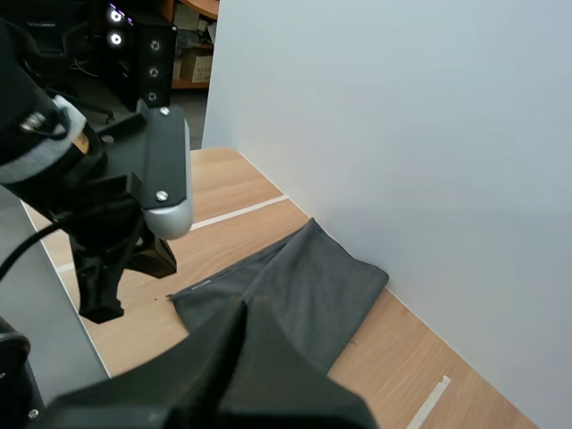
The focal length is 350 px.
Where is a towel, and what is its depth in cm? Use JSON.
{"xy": [308, 281], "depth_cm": 57.3}
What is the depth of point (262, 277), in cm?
53.2
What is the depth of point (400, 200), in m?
0.566
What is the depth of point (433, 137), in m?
0.497
